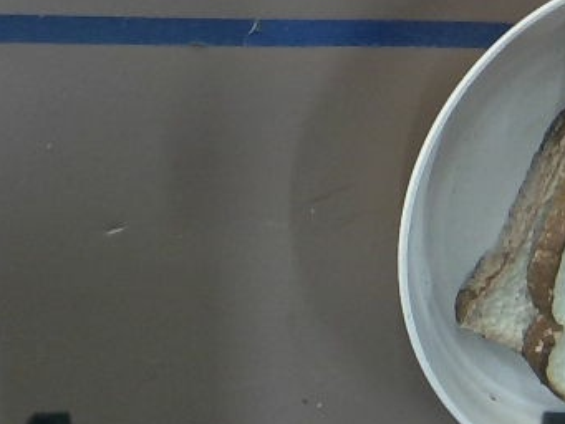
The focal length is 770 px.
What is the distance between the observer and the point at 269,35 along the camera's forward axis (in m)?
0.25

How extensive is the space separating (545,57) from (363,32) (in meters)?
0.07

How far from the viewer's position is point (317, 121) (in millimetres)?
264

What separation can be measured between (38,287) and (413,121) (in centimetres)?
14.2

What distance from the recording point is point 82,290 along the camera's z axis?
26.5 cm

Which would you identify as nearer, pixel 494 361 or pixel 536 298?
pixel 536 298

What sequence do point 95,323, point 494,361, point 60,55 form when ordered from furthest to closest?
point 494,361 → point 95,323 → point 60,55

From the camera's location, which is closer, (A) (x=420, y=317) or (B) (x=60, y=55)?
(B) (x=60, y=55)

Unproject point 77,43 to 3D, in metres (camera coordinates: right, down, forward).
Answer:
(-0.067, -0.055, 0.245)

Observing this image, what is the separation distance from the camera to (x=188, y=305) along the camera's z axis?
0.27 meters

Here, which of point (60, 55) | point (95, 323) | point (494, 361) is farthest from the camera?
point (494, 361)

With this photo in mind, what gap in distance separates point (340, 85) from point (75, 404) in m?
0.15

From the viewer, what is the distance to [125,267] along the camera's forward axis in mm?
266

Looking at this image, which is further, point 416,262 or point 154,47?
point 416,262

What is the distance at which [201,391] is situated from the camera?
0.28 metres

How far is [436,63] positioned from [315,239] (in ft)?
0.24

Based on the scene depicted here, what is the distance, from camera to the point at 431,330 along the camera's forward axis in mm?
276

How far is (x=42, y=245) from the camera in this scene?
25.9 centimetres

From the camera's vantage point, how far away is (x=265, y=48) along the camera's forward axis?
0.838 ft

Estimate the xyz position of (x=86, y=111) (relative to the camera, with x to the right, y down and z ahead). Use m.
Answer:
(-0.065, -0.033, 0.251)

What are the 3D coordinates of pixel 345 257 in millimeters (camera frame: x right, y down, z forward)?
(22, 16, 278)

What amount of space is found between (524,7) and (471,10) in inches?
0.75

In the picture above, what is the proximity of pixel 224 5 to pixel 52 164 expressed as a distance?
0.257ft
